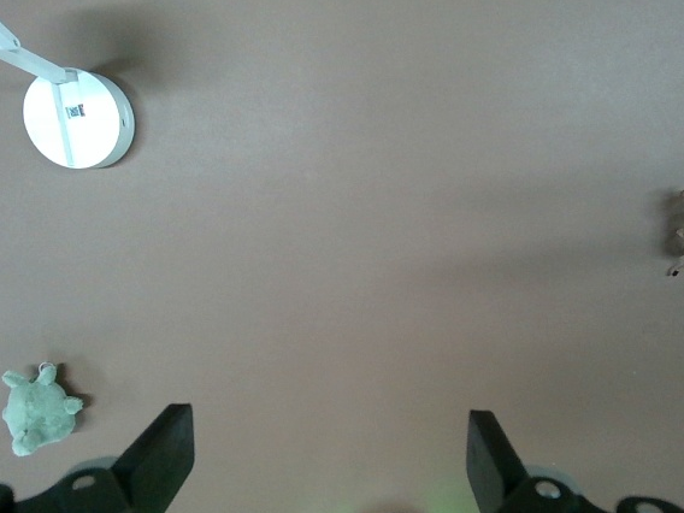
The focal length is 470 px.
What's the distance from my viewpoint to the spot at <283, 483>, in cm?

70.1 cm.

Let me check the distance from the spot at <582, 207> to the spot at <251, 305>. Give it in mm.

I'd say 455 mm.

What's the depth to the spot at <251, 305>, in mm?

Maybe 643 mm.

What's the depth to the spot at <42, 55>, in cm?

Its depth is about 59.0 cm.

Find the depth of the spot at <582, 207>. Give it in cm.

Its depth is about 58.7 cm.

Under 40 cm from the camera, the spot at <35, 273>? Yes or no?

No.

